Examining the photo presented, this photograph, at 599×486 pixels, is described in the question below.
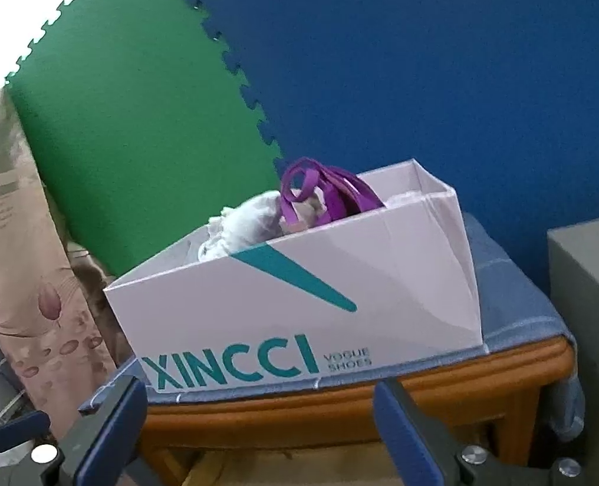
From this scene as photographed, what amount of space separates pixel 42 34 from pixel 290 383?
3.016 feet

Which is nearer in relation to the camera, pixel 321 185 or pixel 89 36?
pixel 321 185

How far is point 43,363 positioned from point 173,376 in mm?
599

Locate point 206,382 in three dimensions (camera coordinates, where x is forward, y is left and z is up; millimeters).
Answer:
(287, 78, -119)

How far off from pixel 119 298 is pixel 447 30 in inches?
23.36

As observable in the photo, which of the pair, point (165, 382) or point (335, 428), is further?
point (165, 382)

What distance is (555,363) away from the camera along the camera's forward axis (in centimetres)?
19.6

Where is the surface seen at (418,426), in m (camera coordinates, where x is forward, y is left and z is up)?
(0.088, -0.035, -0.050)

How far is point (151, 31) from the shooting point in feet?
1.884

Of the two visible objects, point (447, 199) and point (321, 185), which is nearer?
point (447, 199)

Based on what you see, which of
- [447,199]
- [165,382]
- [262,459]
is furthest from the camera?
[262,459]

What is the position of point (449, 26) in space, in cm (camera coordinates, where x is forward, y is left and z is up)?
(47.4, -25.0, 35.2)

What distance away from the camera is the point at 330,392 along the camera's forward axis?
247 millimetres

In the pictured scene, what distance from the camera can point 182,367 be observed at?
288 millimetres

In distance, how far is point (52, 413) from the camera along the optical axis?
617 millimetres

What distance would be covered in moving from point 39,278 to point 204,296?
2.203 ft

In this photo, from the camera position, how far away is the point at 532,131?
497 mm

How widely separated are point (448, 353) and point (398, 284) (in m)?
0.067

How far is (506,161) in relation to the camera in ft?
1.747

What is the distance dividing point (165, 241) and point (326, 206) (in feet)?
2.023

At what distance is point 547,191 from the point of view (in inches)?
20.59

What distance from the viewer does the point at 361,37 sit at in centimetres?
52.1

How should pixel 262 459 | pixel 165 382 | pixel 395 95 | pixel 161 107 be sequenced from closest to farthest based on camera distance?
pixel 165 382 < pixel 262 459 < pixel 395 95 < pixel 161 107
